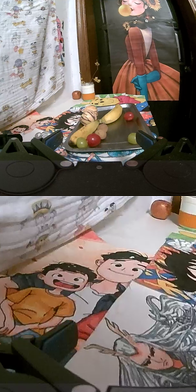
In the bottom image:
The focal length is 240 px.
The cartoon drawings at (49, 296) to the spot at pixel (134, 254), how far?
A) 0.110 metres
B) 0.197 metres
B
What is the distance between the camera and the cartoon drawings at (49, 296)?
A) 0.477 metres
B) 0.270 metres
B
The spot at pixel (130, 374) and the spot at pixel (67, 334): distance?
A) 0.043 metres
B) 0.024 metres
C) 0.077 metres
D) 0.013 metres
C
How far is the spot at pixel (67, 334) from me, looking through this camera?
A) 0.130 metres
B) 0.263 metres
A
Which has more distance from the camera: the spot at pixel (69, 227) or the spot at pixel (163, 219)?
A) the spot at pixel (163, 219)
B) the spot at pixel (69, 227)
A
